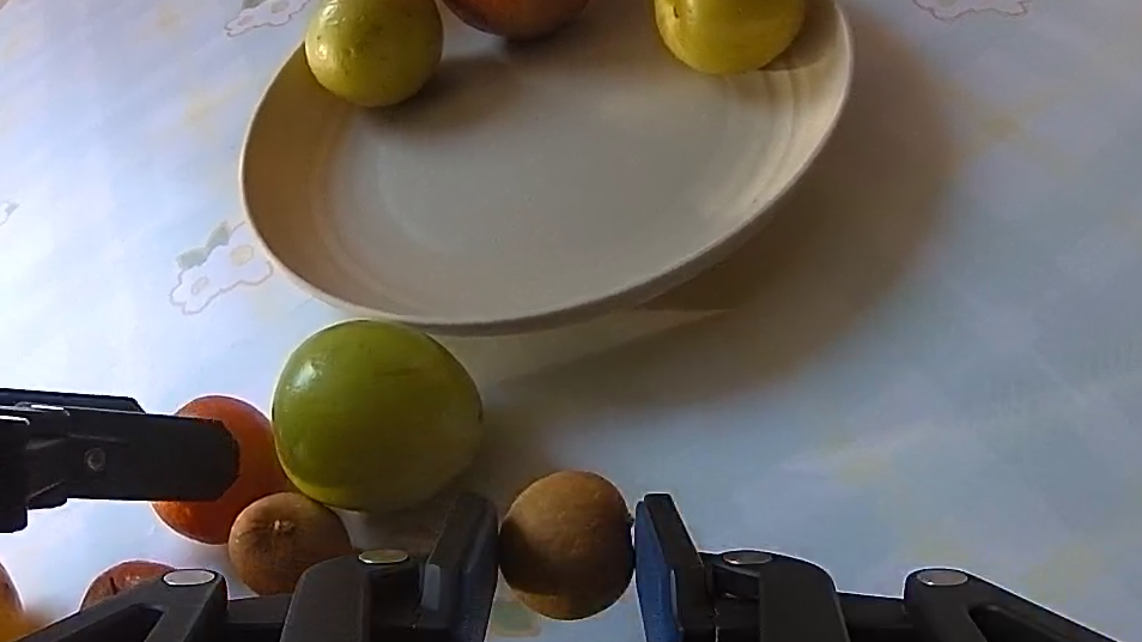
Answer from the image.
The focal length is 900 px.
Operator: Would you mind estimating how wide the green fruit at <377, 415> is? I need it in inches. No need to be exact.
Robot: 2 in
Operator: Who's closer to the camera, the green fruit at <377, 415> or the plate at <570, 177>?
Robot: The green fruit
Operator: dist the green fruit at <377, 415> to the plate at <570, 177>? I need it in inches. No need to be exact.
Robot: 4 in
